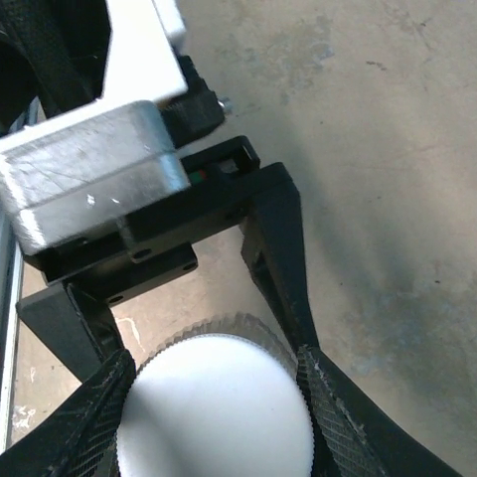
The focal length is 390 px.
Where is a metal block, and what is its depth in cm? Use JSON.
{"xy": [82, 174], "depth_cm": 8.5}
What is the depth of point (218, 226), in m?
0.163
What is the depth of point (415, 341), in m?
0.265
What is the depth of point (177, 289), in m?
0.310
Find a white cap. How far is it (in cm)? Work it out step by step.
Location: (212, 412)
Edges: (127, 395), (301, 395)
Size in the image = 301 - 127 = 174 px
Physical size ≈ 3.5 cm
Depth = focal length * physical size / size in the image = 390 * 3.5 / 174 = 7.8 cm
